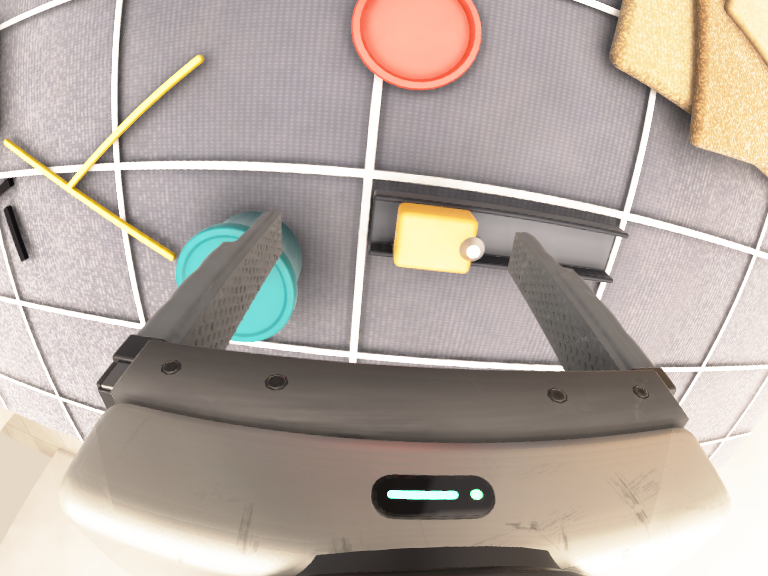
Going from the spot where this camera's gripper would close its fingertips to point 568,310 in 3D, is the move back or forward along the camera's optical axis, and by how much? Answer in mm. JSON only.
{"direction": "back", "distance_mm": 70}

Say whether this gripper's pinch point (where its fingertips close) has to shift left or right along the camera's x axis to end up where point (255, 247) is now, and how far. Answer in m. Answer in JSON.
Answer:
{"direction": "left", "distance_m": 0.064}

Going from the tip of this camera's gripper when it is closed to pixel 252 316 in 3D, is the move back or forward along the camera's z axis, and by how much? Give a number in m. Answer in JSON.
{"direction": "forward", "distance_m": 0.037}

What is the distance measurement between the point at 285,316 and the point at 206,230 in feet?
0.244

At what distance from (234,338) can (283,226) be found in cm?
8.6

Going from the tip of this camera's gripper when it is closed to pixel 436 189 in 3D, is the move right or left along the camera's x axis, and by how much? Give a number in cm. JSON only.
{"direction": "right", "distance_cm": 2.8}

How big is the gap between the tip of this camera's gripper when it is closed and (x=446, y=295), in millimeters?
103

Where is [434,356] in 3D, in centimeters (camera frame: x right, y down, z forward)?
(4.3, 5.9, 32.3)

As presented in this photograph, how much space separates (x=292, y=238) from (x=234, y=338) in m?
0.081

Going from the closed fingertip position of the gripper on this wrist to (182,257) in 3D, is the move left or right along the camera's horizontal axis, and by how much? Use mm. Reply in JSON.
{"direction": "left", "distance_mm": 137}

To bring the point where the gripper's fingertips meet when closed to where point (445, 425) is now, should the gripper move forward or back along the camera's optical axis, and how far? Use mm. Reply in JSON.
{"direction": "back", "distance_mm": 141}

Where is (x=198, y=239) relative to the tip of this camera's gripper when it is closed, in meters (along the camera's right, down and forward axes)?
(-0.122, -0.004, 0.009)

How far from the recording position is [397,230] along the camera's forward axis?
0.226 meters

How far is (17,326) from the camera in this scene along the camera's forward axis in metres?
0.324

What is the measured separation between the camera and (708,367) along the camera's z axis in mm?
331

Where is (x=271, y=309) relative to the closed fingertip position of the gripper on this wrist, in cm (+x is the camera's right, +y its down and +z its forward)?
(-8.1, 4.0, 3.4)

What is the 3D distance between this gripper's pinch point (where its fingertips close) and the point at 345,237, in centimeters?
7.7

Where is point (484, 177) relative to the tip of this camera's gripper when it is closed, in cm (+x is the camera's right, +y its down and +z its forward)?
(6.2, -5.1, 4.5)

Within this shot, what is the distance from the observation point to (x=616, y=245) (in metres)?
0.266

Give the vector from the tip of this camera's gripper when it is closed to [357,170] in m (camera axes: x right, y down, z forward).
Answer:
(-0.025, -0.052, 0.038)
